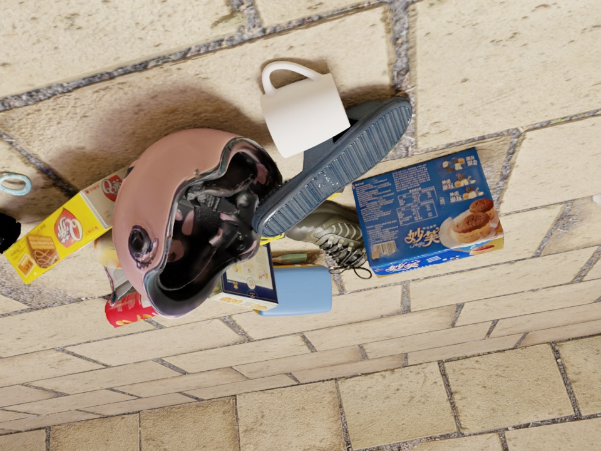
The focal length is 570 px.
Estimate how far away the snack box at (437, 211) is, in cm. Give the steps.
Opposite edges: (360, 227), (492, 195)
Real span across the line of sight ≈ 21.7 cm
Apparent span = sqrt((492 - 360)^2 + (227 - 195)^2) = 136 px
Depth = focal length * real span / apparent span = 570 * 21.7 / 136 = 90.9 cm
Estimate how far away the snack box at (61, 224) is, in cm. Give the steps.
Opposite edges: (8, 260), (127, 168)
Real span across the line of sight ≈ 22.2 cm
Apparent span = sqrt((127 - 8)^2 + (260 - 168)^2) = 150 px
Depth = focal length * real span / apparent span = 570 * 22.2 / 150 = 84.4 cm
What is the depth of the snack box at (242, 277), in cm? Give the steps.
Opposite edges: (211, 294), (277, 294)
Real span across the line of sight ≈ 11.8 cm
Apparent span = 277 - 211 = 66 px
Depth = focal length * real span / apparent span = 570 * 11.8 / 66 = 101.9 cm
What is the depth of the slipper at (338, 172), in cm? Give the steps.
Opposite edges: (401, 97), (263, 236)
Real span across the line of sight ≈ 26.0 cm
Apparent span = sqrt((401 - 263)^2 + (236 - 97)^2) = 196 px
Depth = focal length * real span / apparent span = 570 * 26.0 / 196 = 75.6 cm
